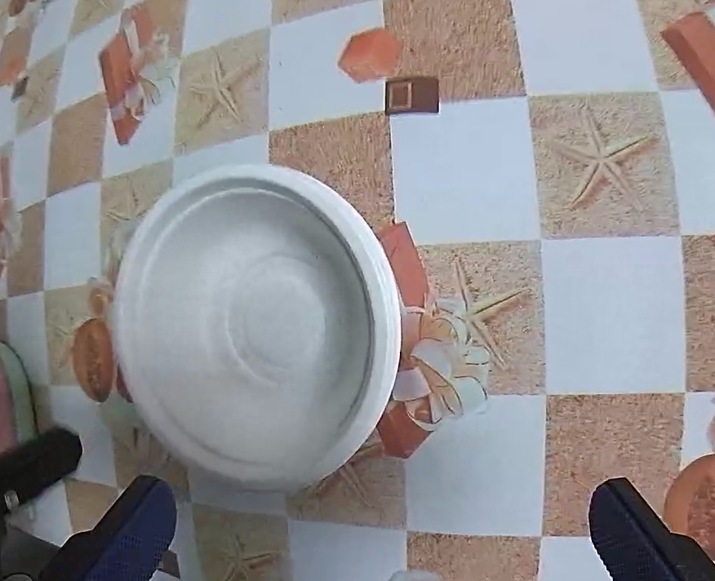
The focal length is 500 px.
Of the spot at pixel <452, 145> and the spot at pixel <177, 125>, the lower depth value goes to the spot at pixel <452, 145>.
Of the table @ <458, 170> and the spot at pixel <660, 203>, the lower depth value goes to the spot at pixel <660, 203>.
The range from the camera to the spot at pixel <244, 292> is 9.1 in.
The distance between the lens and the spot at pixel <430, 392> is 8.2 in.
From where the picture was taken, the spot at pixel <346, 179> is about 8.8 in away.
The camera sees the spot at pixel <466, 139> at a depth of 8.1 in.
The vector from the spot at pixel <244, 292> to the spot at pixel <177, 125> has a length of 4.3 in.
